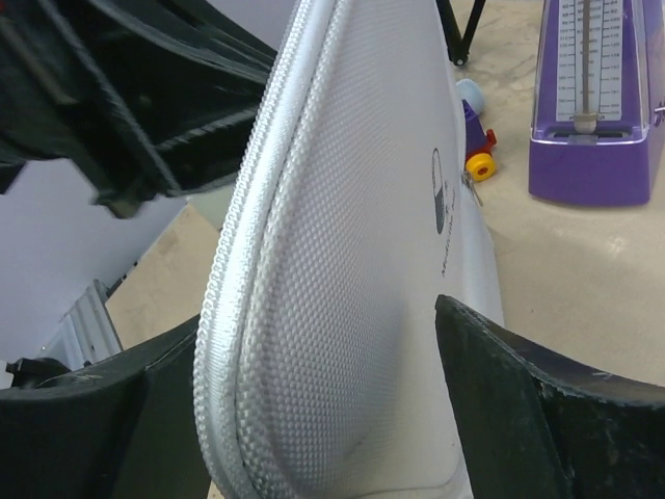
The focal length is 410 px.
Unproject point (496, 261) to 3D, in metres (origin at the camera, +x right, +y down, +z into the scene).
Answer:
(0.141, 0.005, 0.369)

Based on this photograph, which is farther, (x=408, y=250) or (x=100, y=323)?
(x=100, y=323)

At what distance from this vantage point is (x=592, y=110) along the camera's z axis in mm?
291

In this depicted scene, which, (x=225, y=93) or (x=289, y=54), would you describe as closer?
(x=289, y=54)

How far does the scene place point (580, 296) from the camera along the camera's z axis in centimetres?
32.1

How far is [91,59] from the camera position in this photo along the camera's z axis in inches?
5.20

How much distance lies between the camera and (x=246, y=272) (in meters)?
0.082

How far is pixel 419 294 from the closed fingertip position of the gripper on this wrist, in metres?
0.032

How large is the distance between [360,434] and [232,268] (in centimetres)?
5.9

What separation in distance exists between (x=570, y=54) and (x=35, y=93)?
0.302 metres

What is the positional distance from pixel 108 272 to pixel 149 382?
74.5cm

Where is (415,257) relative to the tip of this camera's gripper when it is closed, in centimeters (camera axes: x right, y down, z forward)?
(2.9, -1.7, 0.3)

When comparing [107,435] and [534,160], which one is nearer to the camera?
[107,435]

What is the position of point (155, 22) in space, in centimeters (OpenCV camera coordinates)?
(-6.0, -7.5, 13.0)

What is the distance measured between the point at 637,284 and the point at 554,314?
6.2cm

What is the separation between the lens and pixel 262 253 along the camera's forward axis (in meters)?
0.083

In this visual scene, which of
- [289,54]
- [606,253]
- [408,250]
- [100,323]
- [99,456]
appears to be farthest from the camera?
[100,323]

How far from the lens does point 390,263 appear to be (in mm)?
130

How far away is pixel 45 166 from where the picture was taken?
592 millimetres

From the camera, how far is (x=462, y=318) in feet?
0.384

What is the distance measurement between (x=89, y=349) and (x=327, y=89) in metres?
0.678

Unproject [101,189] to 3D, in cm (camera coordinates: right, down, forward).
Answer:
(-9.2, -2.5, 15.5)

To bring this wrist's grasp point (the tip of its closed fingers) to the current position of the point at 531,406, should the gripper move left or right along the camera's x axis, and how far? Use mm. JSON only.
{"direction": "right", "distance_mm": 36}

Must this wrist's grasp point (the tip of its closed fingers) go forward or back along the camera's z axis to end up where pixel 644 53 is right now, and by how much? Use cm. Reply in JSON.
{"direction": "forward", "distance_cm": 10.5}

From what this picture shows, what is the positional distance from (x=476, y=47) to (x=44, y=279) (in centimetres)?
74.0

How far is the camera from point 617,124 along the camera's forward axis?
289 mm

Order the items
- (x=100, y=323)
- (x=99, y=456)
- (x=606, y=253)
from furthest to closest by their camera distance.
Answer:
(x=100, y=323)
(x=606, y=253)
(x=99, y=456)
